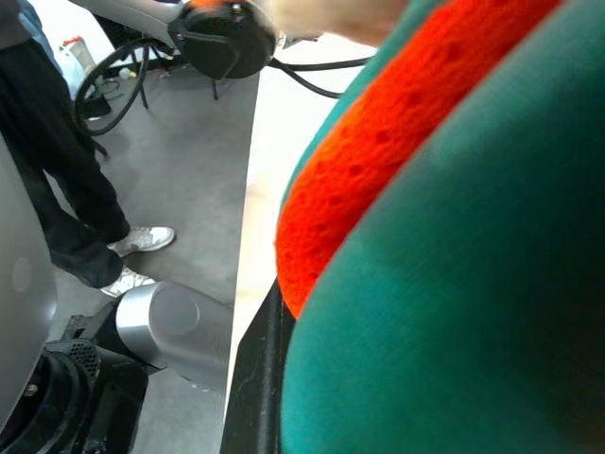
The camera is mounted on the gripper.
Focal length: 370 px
How far away from the viewer does the spot at pixel 301,247 sit?
(A) 0.105 metres (B) 0.056 metres (C) 0.195 metres

B

Give me the range from the camera to the spot at pixel 265,320.
(A) 0.065 metres (B) 0.014 metres (C) 0.139 metres (D) 0.030 metres

A

For the spot at pixel 194,311 and the spot at pixel 458,311, which is farther from the camera?
(A) the spot at pixel 194,311 (B) the spot at pixel 458,311

A

